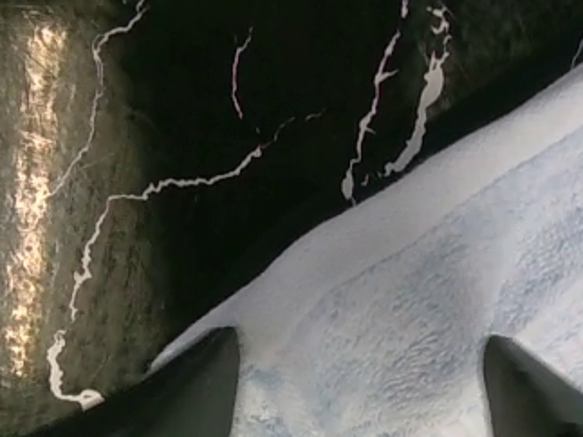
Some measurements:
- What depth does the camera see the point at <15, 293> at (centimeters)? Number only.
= 15.4
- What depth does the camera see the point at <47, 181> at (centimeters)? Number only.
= 14.6
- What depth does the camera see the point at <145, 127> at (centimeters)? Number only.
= 14.4
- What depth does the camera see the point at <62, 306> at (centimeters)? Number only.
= 15.6
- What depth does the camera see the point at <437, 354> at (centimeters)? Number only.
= 16.4
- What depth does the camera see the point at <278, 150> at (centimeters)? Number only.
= 14.8
